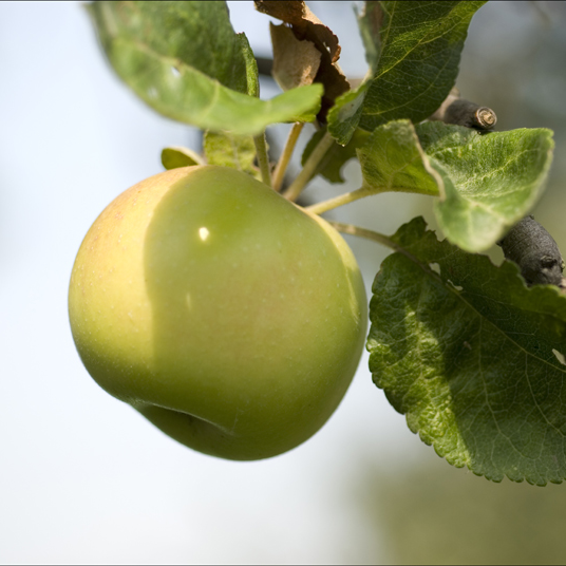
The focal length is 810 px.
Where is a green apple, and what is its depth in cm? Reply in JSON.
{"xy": [219, 312], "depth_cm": 16.2}
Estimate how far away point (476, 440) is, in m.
0.183
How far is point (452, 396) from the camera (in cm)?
18.5
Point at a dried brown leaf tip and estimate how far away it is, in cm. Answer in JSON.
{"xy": [293, 58], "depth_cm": 19.3}
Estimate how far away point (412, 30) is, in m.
0.175
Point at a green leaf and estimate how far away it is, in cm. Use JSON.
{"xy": [498, 365], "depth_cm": 18.4}
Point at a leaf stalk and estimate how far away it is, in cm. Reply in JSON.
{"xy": [309, 167], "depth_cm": 21.2}
